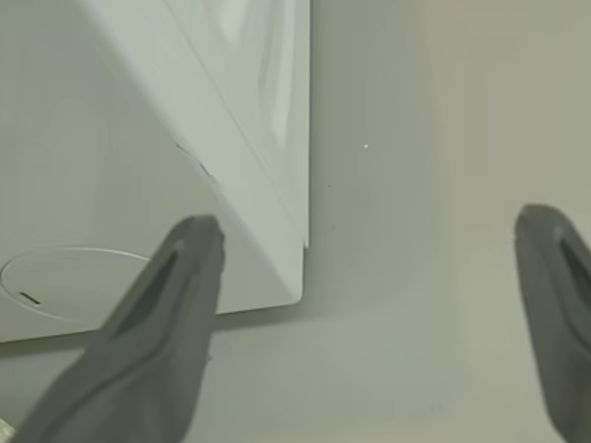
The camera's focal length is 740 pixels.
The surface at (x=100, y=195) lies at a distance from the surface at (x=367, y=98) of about 279 mm.
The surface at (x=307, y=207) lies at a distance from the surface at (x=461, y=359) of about 141 mm.
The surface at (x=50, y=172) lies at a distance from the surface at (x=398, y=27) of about 360 mm.
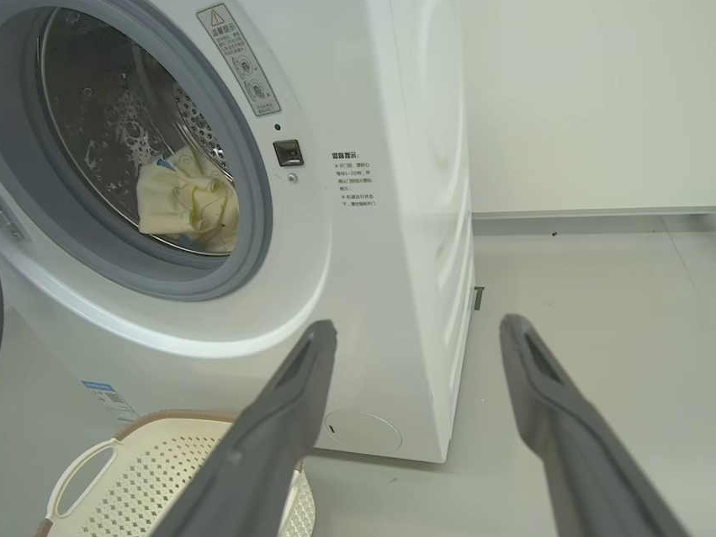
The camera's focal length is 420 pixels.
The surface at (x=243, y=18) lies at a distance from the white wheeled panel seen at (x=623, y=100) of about 809 mm.
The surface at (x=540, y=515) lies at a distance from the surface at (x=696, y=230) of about 831 mm.
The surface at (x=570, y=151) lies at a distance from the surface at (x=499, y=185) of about 174 mm.
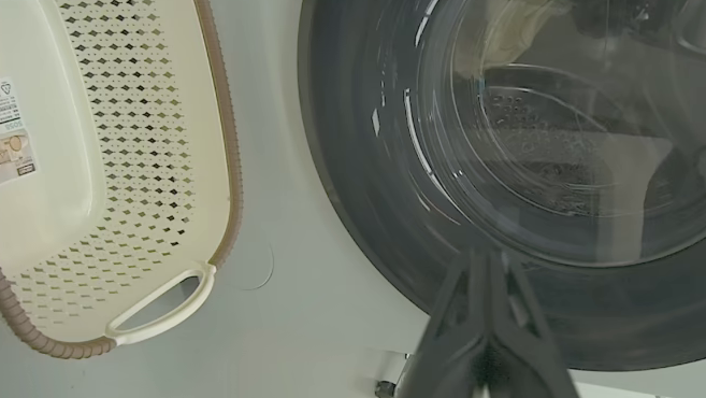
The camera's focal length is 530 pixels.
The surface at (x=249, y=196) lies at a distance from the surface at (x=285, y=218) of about 41 mm.
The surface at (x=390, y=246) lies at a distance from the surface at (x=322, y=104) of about 139 mm.
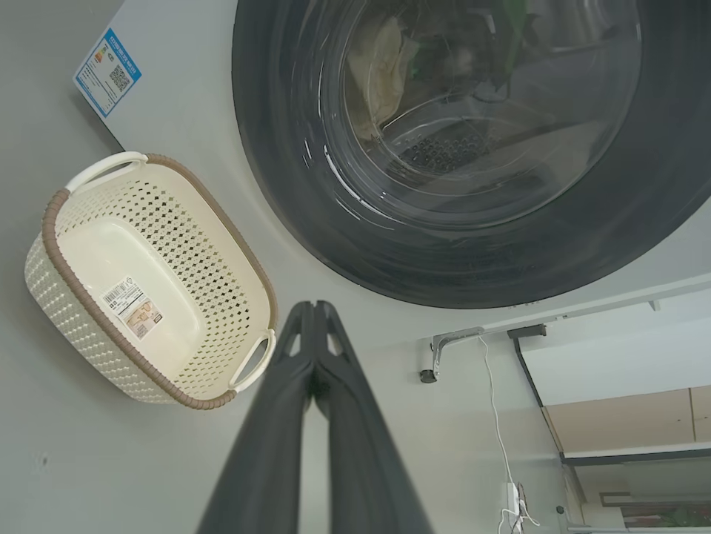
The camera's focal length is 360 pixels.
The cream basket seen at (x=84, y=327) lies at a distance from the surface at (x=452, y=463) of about 1379 mm.
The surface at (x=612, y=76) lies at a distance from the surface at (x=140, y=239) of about 600 mm.
